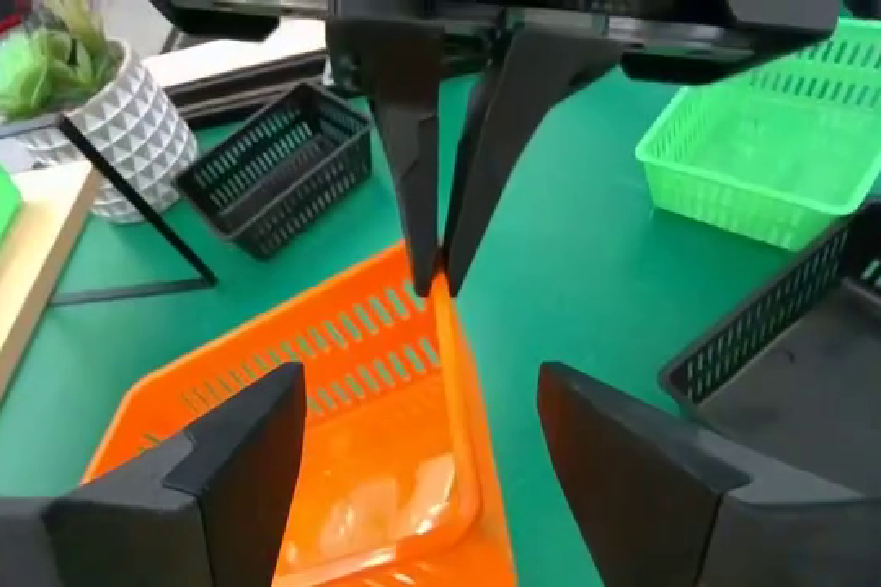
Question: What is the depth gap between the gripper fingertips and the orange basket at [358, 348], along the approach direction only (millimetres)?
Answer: 99

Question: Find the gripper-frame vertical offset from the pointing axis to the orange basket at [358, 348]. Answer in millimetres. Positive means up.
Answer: -37

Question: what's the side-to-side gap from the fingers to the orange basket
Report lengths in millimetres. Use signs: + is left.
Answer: +17

